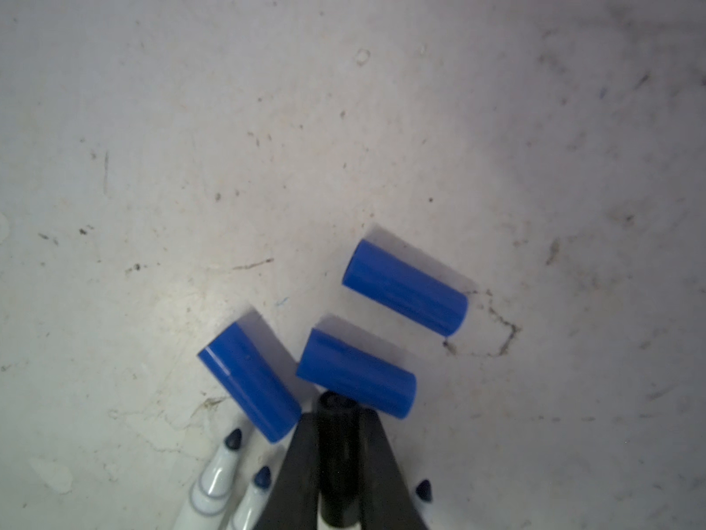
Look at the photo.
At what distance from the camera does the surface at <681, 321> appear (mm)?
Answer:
95 mm.
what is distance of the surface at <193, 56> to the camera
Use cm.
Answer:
8.6 cm.
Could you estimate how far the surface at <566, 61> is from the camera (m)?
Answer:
0.086 m.
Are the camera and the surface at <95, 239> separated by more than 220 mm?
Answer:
No.
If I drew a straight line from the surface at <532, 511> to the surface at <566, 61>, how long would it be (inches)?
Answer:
5.1 in.
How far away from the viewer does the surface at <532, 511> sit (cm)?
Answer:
10.3 cm.
